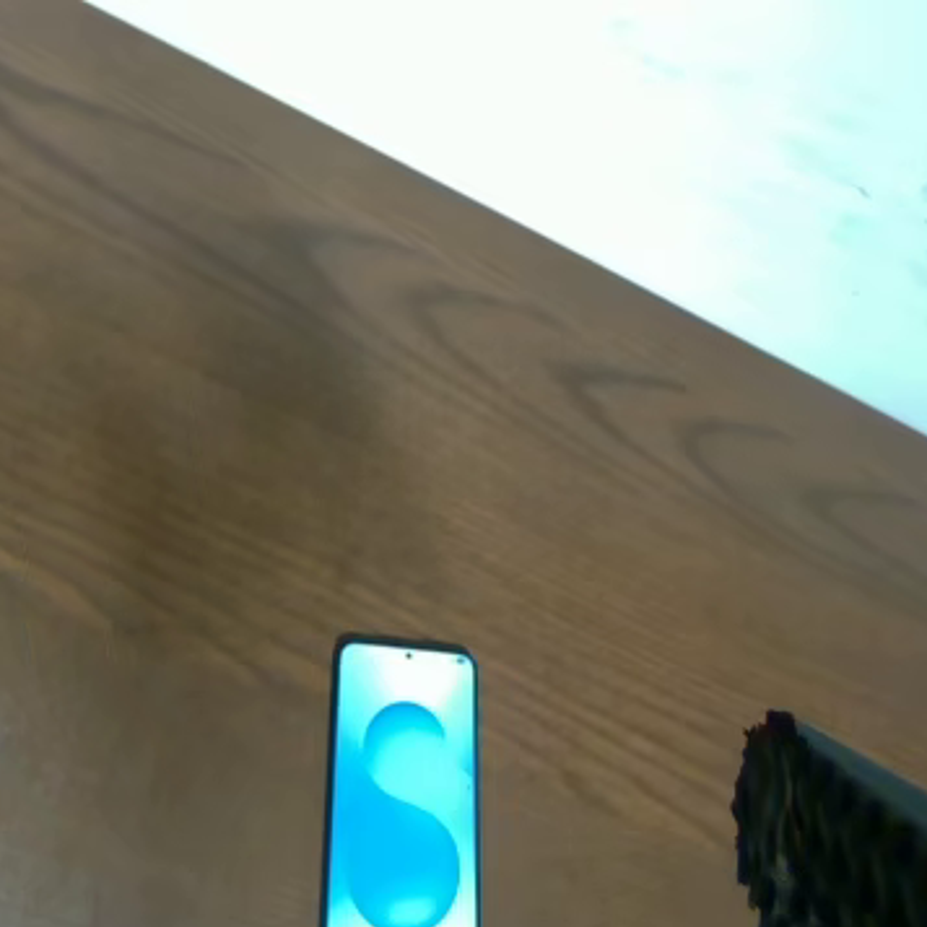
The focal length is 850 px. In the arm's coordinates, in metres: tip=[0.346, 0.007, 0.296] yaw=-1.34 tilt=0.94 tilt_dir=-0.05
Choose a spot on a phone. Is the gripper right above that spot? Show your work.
Phone: pixel (401, 777)
Going straight down, the gripper lands at: (95, 831)
Error right in the image ≈ 0.136 m
Error up in the image ≈ 0.027 m
Image right, in the arm's axes = (cos(yaw), sin(yaw)) = (cos(-1.34), sin(-1.34)) = (0.229, -0.973)
Image up, in the arm's axes = (-sin(yaw), cos(yaw)) = (0.973, 0.229)
Move = error right × image right + error up × image up = 0.136 × (0.229, -0.973) + 0.027 × (0.973, 0.229) = (0.057, -0.126) m
New position = tip + move = (0.346, 0.007) + (0.057, -0.126) = (0.403, -0.119) m
Length of the move = √(0.057² + (-0.126)²) = 0.138 m
Lined up (within 0.02 m)? 0.138 ≥ 0.02, so no
